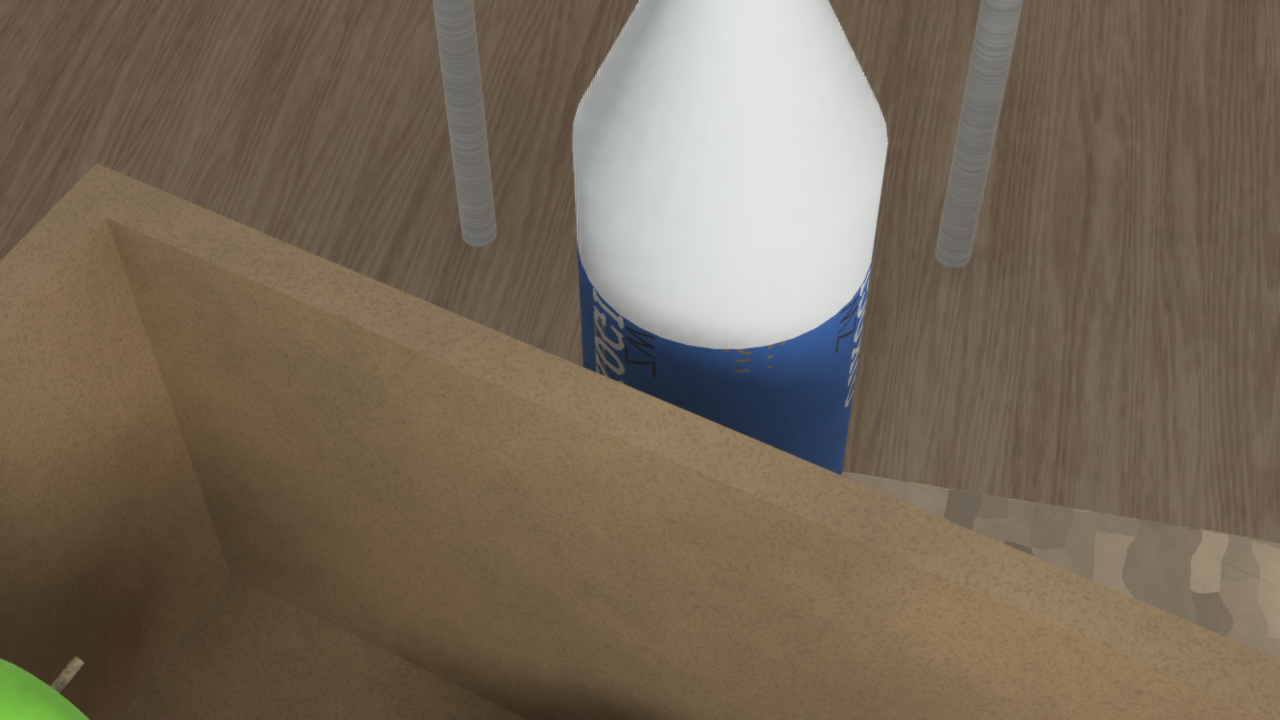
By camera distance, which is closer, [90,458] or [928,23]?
[90,458]

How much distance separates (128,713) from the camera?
550 millimetres

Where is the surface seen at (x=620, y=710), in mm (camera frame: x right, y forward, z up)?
(-5, 511, -98)

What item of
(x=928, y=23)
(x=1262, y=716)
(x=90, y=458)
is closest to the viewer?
(x=1262, y=716)

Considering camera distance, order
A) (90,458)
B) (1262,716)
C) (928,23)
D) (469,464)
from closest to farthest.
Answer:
(1262,716) → (469,464) → (90,458) → (928,23)

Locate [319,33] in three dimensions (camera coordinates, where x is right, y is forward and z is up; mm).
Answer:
(-285, 1629, 290)

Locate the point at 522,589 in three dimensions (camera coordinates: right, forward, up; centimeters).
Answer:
(-3.1, 48.6, -6.1)

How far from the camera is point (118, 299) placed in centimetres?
46.6

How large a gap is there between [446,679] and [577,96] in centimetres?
107.1

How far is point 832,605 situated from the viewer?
0.414 metres

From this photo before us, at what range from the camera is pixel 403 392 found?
439 millimetres

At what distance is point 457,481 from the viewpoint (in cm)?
45.9

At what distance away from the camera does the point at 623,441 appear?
1.334 ft

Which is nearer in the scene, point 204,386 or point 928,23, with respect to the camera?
point 204,386

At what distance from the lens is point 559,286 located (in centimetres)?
144.6

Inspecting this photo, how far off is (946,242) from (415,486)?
3.334ft

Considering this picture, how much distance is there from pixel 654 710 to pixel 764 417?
0.090 metres

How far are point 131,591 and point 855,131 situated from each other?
25.3cm

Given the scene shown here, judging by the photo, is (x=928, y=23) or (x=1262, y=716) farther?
(x=928, y=23)

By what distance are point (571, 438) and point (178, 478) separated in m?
0.162

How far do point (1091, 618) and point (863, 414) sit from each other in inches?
39.05

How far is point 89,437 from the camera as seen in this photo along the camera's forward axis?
478mm

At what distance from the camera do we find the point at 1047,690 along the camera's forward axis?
1.300 ft
